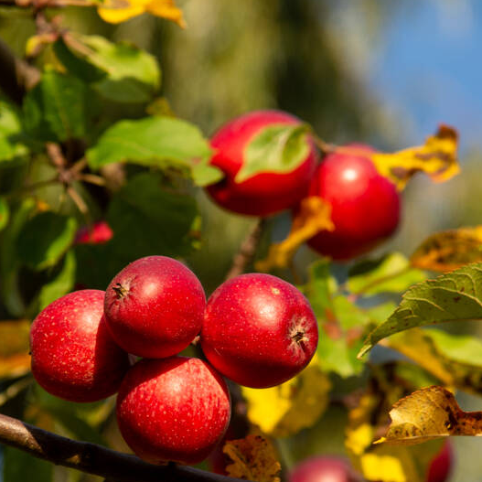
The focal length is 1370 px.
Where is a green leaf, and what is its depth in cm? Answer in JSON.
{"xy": [469, 301], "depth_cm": 45.2}
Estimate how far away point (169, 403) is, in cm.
41.5
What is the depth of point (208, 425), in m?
0.419
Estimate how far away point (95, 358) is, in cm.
43.1
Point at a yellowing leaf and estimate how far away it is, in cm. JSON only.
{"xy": [435, 418], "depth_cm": 45.1}
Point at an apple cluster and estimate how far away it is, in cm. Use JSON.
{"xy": [159, 335], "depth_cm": 41.5}
